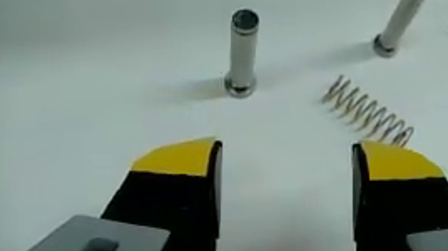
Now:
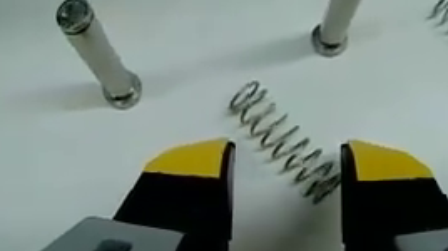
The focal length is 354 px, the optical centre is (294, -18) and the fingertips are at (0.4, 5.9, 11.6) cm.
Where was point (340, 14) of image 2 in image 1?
[398, 26]
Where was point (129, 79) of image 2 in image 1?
[248, 73]
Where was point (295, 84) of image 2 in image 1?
[366, 80]
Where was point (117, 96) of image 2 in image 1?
[239, 87]
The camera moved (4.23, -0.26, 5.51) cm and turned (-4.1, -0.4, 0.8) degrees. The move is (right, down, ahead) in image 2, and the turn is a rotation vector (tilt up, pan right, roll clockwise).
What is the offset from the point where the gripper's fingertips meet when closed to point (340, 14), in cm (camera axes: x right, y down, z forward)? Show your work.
In image 1: (398, 26)
Lens distortion: too large to triangulate
Estimated depth ≈ 13.7 cm
Right of the camera = (x − centre x) × depth ÷ focal length = (340 − 294) × 13.7 ÷ 354 = 1.8 cm
Down from the camera = (y − centre y) × depth ÷ focal length = (14 − (-18)) × 13.7 ÷ 354 = 1.2 cm
Offset = (right, down, depth) − fingertips = (1.8, 1.2, 13.7) − (0.4, 5.9, 11.6) = (1.4, -4.7, 2.1) cm
Is that point where the fingertips would close? no
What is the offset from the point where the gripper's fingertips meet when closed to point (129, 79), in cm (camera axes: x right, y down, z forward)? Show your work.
In image 1: (248, 73)
Lens distortion: too large to triangulate
Estimated depth ≈ 12.3 cm
Right of the camera ≈ -6.4 cm
Down from the camera ≈ 3.8 cm
Offset = (right, down, depth) − fingertips = (-6.4, 3.8, 12.3) − (0.4, 5.9, 11.6) = (-6.8, -2.1, 0.7) cm
Is that point where the fingertips would close? no
